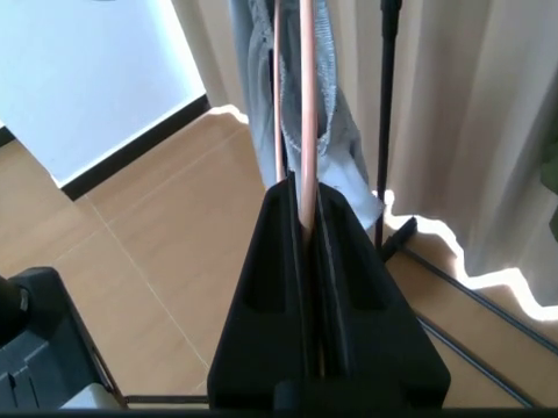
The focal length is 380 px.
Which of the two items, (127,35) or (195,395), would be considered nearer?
(195,395)

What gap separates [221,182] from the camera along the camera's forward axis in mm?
1650

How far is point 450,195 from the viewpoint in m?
1.126

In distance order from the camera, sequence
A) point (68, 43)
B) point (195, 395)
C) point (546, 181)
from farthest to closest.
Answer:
point (68, 43)
point (195, 395)
point (546, 181)

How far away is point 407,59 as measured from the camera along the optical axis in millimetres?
843

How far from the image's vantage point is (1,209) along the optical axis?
1.846m

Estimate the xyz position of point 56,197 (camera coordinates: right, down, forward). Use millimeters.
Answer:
(-1084, -53, 1818)

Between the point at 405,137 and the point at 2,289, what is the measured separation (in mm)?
918

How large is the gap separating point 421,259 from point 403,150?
36.3cm

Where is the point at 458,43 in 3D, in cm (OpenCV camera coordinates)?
(37.1, -34.2, 77.9)

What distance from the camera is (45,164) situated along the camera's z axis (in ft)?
5.417

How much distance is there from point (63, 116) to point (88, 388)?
1.499m

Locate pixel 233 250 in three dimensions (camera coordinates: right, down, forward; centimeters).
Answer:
(-17.2, 15.7, 141.6)

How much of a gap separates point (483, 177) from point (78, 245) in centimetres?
152.5

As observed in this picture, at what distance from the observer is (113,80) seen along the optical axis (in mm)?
1644

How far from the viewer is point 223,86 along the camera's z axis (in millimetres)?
1803

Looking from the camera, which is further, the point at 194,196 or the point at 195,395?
the point at 194,196

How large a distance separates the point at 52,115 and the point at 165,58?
0.550 meters

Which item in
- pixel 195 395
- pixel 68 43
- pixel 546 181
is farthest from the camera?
pixel 68 43

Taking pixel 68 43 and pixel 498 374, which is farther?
pixel 68 43

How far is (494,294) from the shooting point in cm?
107.7

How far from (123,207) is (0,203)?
74.1 centimetres

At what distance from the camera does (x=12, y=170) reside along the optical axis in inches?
80.30
